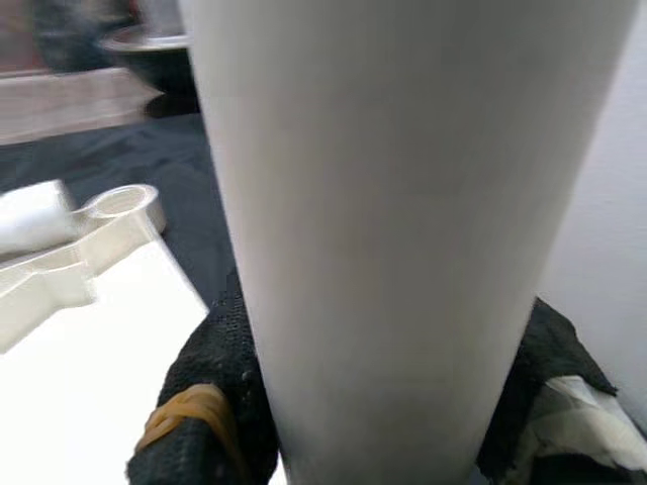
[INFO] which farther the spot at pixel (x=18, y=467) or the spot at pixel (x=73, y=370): The spot at pixel (x=73, y=370)
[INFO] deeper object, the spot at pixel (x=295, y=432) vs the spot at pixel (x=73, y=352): The spot at pixel (x=73, y=352)
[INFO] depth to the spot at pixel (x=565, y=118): 4.1 centimetres
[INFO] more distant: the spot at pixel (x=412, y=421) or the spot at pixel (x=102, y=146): The spot at pixel (x=102, y=146)
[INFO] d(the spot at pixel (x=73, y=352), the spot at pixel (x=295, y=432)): 24.7 centimetres
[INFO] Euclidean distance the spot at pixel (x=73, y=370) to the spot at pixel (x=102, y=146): 40.3 centimetres
